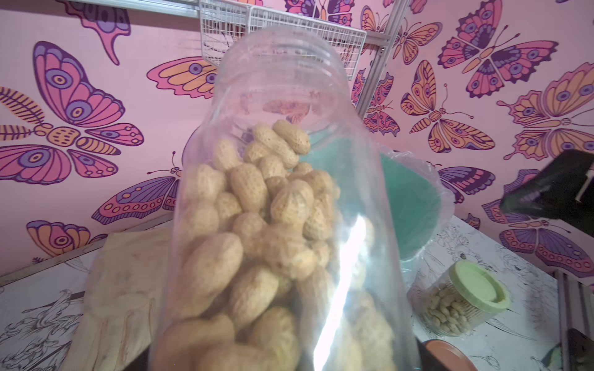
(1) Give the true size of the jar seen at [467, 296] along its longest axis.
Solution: 5.6 inches.
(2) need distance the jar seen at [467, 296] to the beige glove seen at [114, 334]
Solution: 21.7 inches.
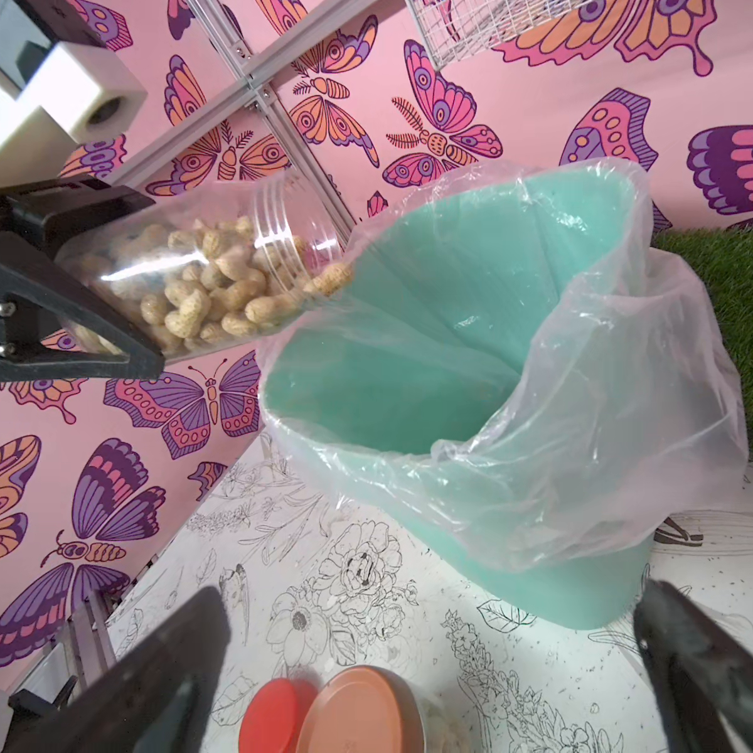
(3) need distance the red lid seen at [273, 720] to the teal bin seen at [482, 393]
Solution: 13.1 inches.
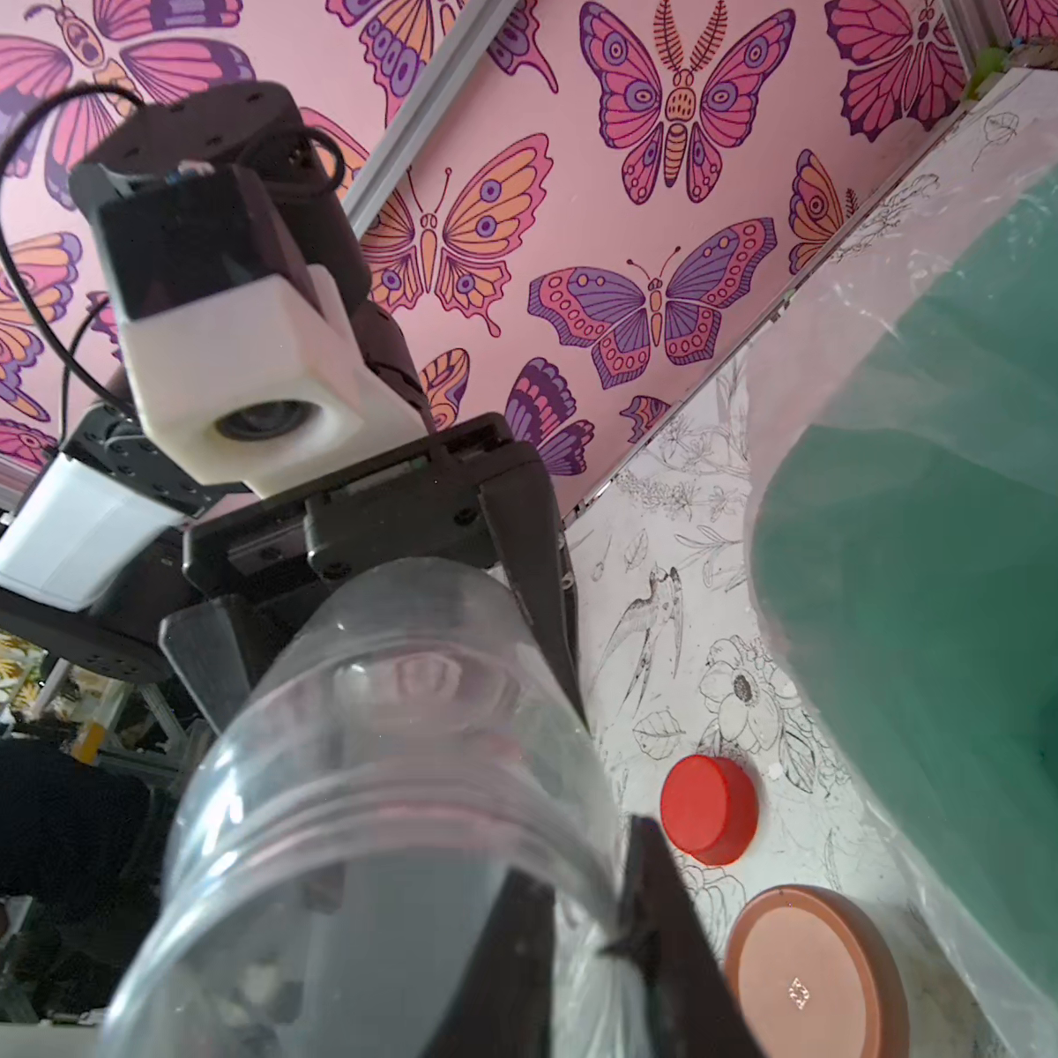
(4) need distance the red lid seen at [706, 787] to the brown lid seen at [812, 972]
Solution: 6.9 inches.
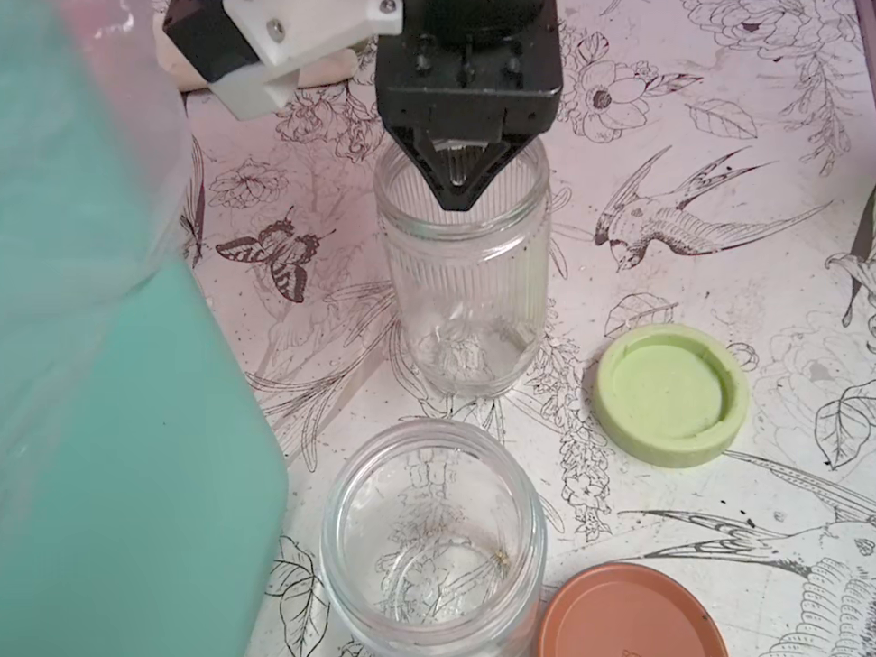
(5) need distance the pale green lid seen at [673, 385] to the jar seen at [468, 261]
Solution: 5.6 inches.
